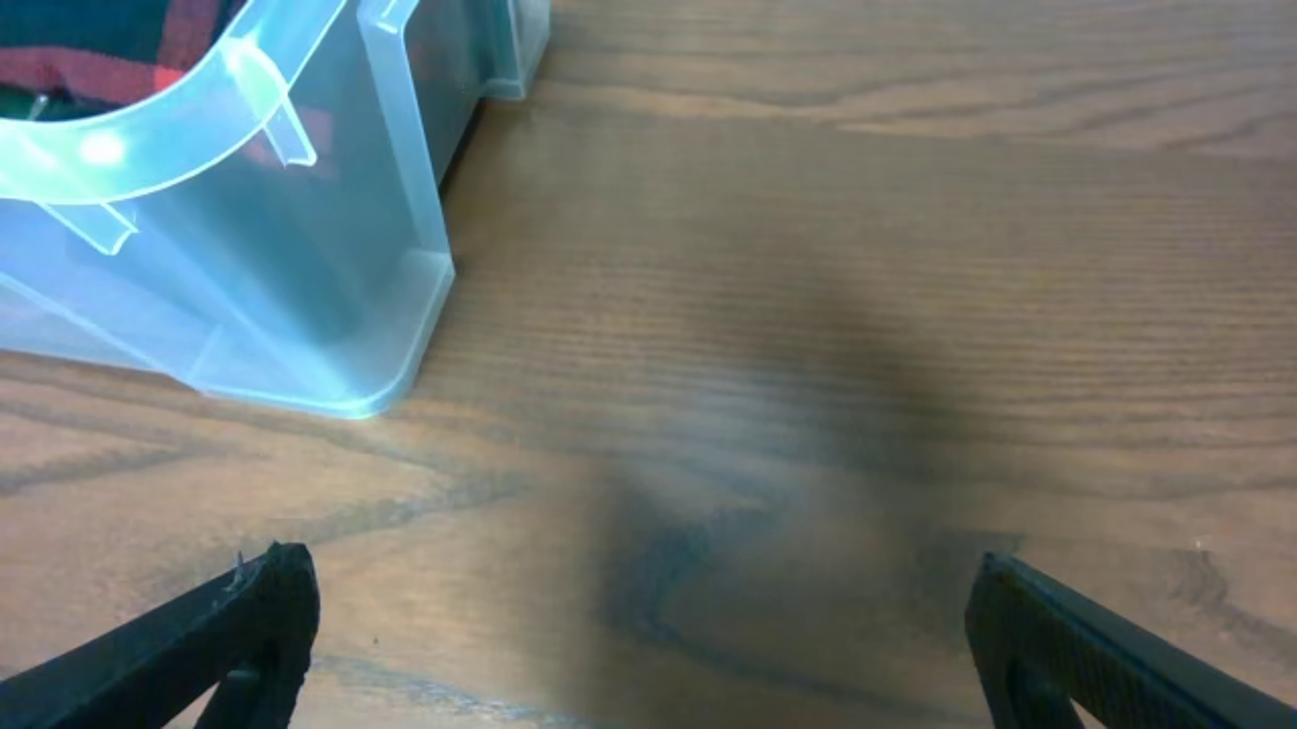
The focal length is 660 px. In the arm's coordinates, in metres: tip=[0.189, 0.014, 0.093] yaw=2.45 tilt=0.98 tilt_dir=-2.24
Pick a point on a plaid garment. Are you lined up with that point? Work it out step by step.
Plaid garment: at (96, 53)
Going straight down, the gripper lands at: (653, 681)
Offset right in the image: about -0.164 m
Offset up in the image: about 0.159 m
Image right, in the arm's axes = (cos(yaw), sin(yaw)) = (cos(2.45), sin(2.45)) = (-0.770, 0.638)
Image up, in the arm's axes = (-sin(yaw), cos(yaw)) = (-0.638, -0.770)
Move = offset right * image right + offset up * image up = -0.164 * (-0.770, 0.638) + 0.159 * (-0.638, -0.770) = (0.025, -0.227) m
Goal = tip + move = (0.189, 0.014) + (0.025, -0.227) = (0.214, -0.213) m
Distance to move = sqrt(0.025^2 + (-0.227)^2) = 0.228 m
Lined up (within 0.02 m)? 0.228 >= 0.02, so no
